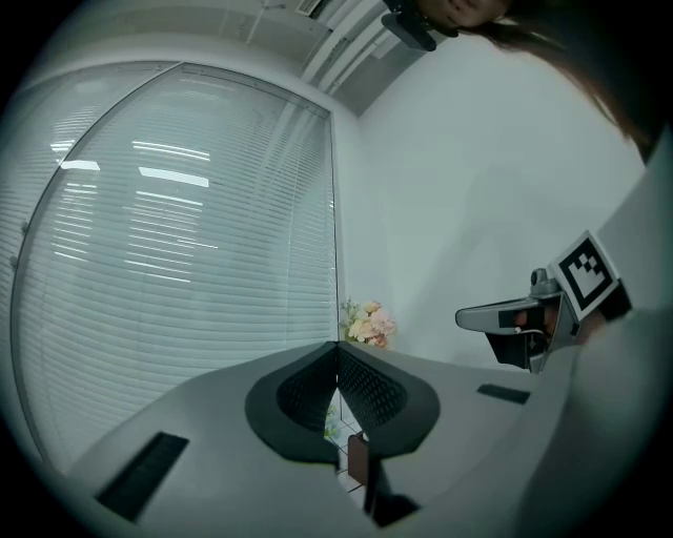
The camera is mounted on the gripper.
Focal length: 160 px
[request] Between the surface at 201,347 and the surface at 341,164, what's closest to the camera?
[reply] the surface at 201,347
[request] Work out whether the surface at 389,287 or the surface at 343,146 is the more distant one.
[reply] the surface at 343,146
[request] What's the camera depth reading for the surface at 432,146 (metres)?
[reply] approximately 0.565 m
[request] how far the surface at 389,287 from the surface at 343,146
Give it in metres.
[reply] approximately 0.796 m
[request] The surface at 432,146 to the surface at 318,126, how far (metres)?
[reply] approximately 0.634 m
